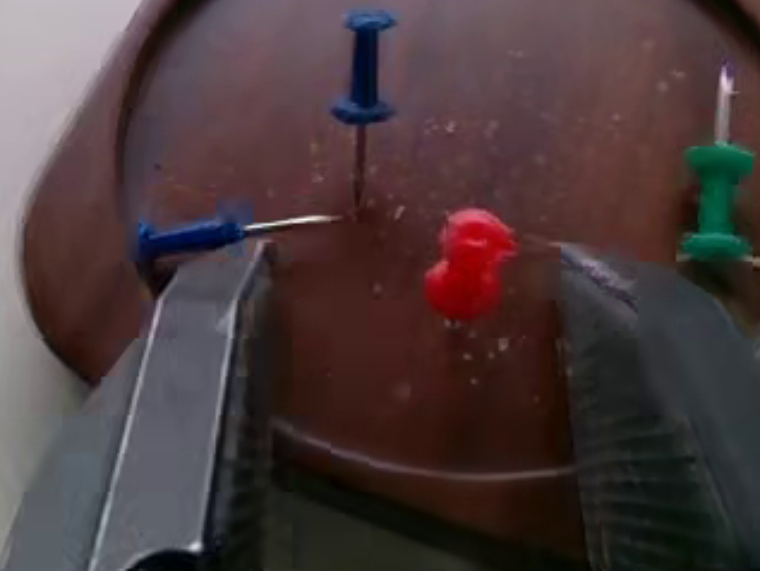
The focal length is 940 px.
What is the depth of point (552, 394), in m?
0.10
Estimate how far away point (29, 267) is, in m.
0.11
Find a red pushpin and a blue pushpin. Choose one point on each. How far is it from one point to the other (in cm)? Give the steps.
Red pushpin: pixel (475, 241), depth ≈ 10.5 cm
Blue pushpin: pixel (365, 109), depth ≈ 11.9 cm
Difference in the image plane ≈ 2.0 cm
Depth difference = 11.9 - 10.5 = 1.4 cm
Total distance = √(difference in the image plane² + depth difference²) = √(2.0² + 1.4²) = 2.4 cm
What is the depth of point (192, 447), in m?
0.07
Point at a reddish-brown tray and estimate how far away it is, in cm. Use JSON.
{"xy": [571, 17], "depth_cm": 13.1}
